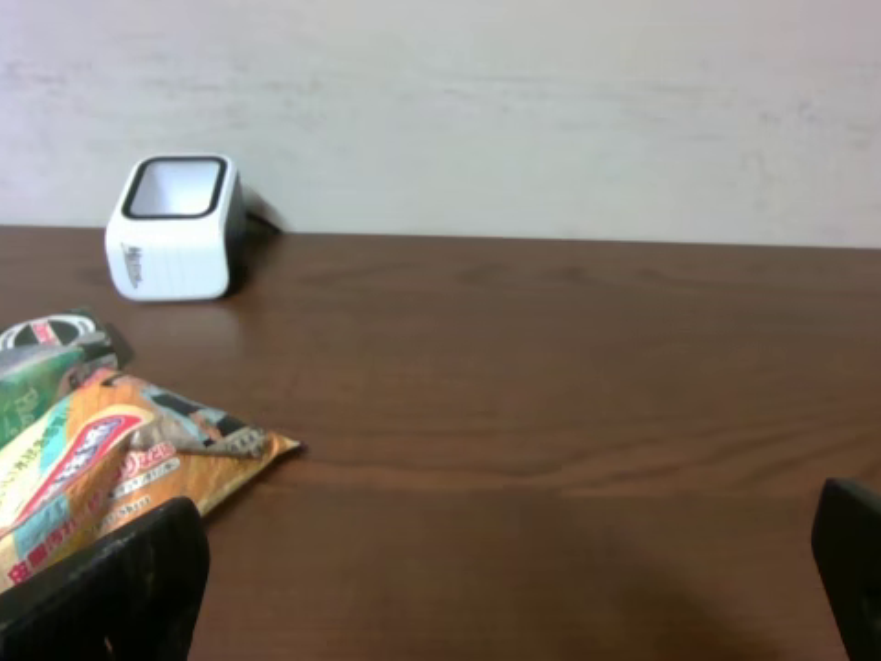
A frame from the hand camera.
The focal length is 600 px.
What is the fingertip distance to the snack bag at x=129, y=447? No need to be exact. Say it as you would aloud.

Twenty-five centimetres

